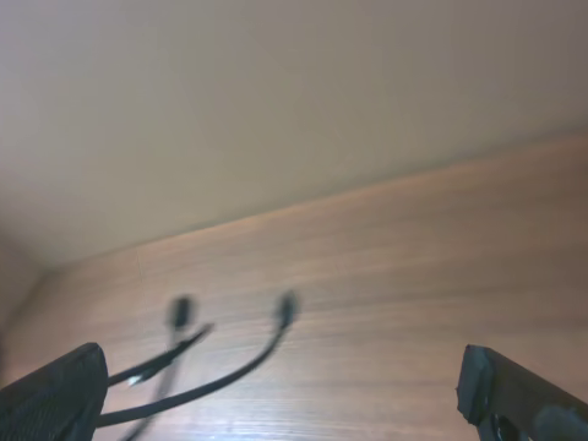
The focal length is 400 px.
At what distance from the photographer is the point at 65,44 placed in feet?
1.887

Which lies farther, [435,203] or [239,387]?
[435,203]

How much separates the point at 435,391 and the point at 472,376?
0.336 m

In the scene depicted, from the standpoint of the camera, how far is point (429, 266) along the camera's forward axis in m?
0.489

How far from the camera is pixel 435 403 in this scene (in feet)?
1.236

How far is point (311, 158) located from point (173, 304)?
0.340 metres

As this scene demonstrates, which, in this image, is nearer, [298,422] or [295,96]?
[298,422]

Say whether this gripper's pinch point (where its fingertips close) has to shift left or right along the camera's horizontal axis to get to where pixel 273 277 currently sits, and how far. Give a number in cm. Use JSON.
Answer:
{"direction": "left", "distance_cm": 2.9}

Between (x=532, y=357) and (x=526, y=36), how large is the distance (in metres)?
0.370

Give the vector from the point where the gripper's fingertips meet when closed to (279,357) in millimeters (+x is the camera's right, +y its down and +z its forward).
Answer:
(-16, 137, 403)

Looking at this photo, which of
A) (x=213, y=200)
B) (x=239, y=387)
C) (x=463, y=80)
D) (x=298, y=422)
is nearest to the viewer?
(x=298, y=422)

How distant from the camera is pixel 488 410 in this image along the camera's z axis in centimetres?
8.4

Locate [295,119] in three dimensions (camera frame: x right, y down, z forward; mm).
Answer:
(3, -154, 607)

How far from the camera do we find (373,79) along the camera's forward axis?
0.544m

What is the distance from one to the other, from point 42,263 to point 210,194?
0.578 m

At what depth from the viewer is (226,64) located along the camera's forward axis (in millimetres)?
562

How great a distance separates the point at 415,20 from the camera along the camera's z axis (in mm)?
484

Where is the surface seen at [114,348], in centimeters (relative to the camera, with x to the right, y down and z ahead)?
(-30.3, 21.6, 66.4)

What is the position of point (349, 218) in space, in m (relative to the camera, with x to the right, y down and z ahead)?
(0.087, -0.003, 0.620)

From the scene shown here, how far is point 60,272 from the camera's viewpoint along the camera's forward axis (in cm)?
97.8

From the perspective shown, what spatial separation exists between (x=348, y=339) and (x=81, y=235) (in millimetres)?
708

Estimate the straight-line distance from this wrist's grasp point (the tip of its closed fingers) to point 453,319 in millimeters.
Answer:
382

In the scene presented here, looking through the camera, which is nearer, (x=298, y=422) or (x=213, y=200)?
(x=298, y=422)

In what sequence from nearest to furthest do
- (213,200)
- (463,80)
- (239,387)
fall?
1. (239,387)
2. (463,80)
3. (213,200)

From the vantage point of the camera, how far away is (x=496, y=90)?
528 millimetres

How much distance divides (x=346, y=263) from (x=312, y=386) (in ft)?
0.571

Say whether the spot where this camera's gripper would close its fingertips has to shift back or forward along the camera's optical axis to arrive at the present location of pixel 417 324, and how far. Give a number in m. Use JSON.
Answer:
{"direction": "forward", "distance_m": 0.349}
